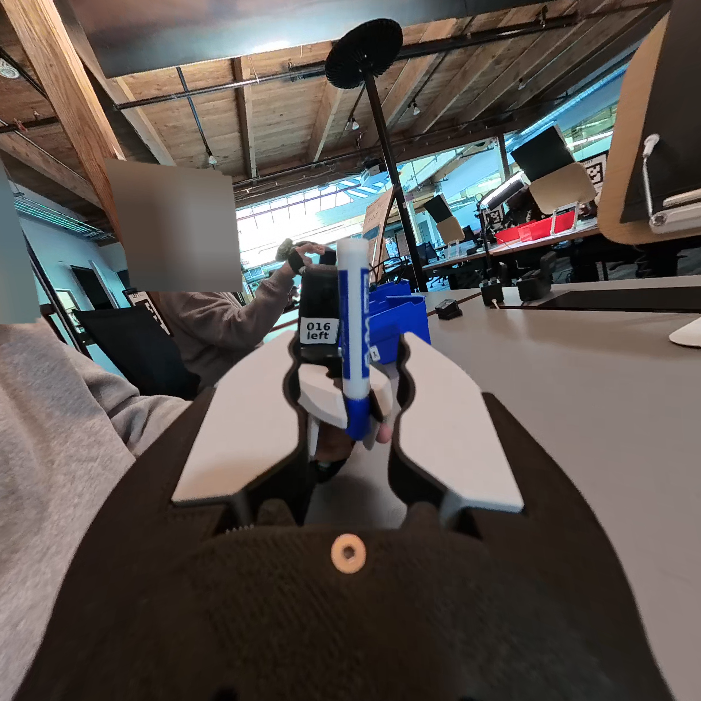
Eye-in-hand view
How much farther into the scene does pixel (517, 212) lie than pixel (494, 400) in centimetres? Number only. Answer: 280.3
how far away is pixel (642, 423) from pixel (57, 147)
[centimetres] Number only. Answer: 549.3
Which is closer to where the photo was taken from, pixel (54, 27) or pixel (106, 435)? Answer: pixel (106, 435)
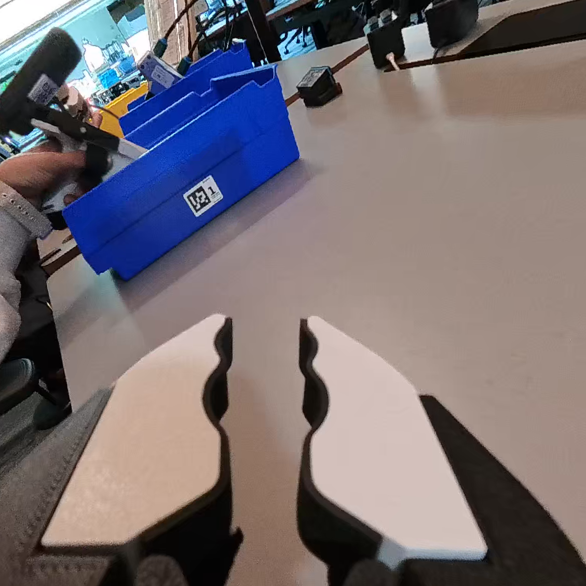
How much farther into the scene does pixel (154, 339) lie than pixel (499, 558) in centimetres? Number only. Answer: 29.5
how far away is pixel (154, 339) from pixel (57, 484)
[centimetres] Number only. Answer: 30.1
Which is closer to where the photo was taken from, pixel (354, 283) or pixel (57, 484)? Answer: pixel (57, 484)
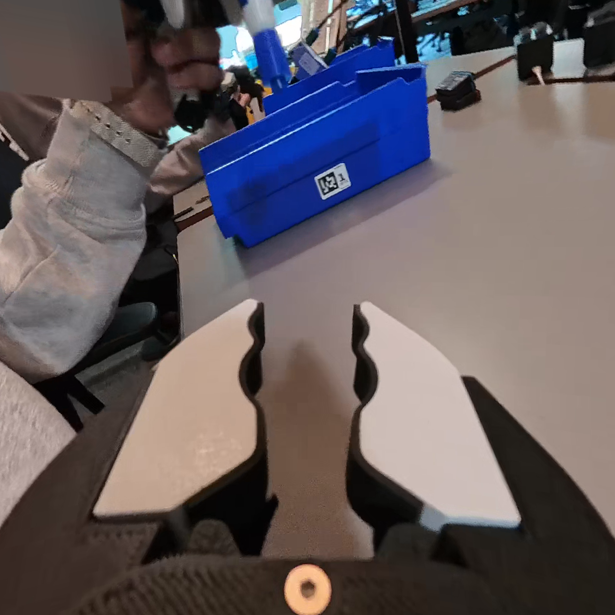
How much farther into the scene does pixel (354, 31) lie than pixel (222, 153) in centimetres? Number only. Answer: 304.0
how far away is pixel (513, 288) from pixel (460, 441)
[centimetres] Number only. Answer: 21.7
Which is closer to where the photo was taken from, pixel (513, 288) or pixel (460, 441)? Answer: pixel (460, 441)
